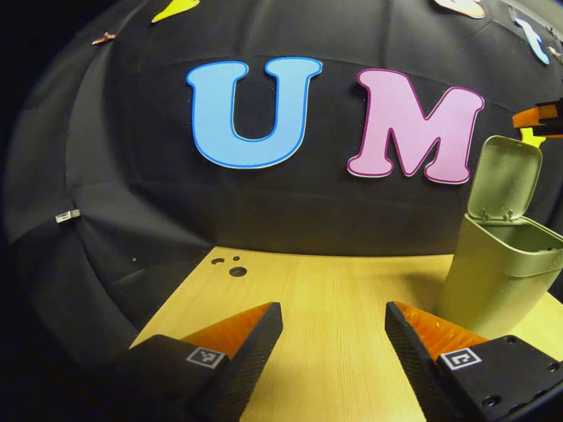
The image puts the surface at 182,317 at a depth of 0.448 m.
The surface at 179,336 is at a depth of 0.387 m.
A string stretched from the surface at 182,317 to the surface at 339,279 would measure 0.436 m.
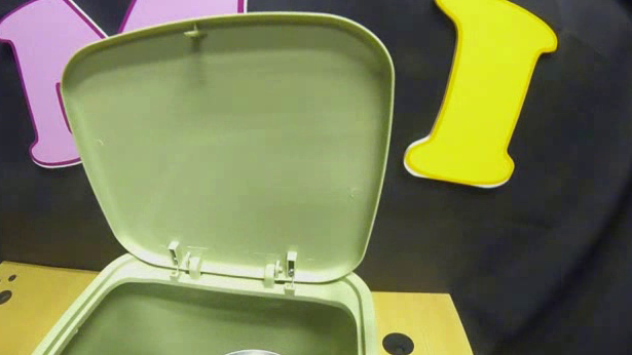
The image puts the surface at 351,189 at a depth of 0.191 m.
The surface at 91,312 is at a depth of 0.175 m.
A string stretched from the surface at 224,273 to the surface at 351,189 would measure 0.121 m.
